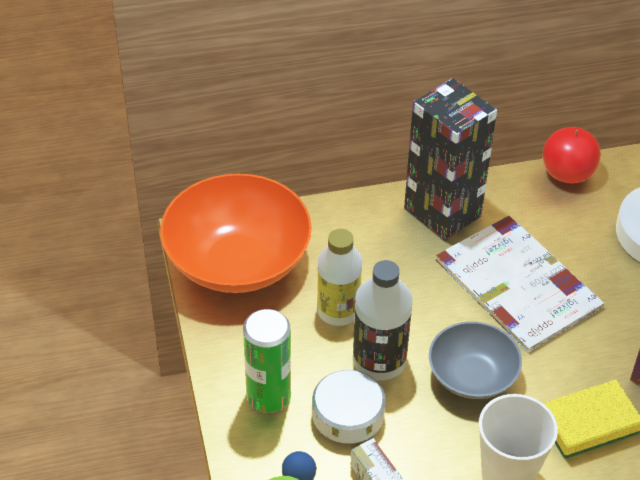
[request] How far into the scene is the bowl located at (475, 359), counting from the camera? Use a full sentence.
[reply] Looking through the camera, the bowl located at (475, 359) is about 162 centimetres away.
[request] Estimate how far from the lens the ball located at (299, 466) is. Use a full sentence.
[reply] The camera's distance to the ball located at (299, 466) comes out to 148 centimetres.
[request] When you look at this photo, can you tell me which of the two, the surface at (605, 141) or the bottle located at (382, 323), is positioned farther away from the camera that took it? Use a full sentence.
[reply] As for the surface at (605, 141) and the bottle located at (382, 323), the farther away is the surface at (605, 141).
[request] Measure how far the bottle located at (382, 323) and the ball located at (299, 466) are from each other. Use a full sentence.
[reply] Going straight from the bottle located at (382, 323) to the ball located at (299, 466) covers 19 centimetres.
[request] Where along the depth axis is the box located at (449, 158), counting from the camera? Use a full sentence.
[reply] The camera's distance to the box located at (449, 158) comes out to 165 centimetres.
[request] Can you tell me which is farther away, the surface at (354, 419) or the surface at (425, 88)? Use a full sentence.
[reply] From the camera's viewpoint, the farther of the surface at (354, 419) and the surface at (425, 88) is the surface at (425, 88).
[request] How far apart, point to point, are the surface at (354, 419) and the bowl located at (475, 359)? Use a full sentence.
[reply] From the surface at (354, 419) to the bowl located at (475, 359) it is 19 centimetres.
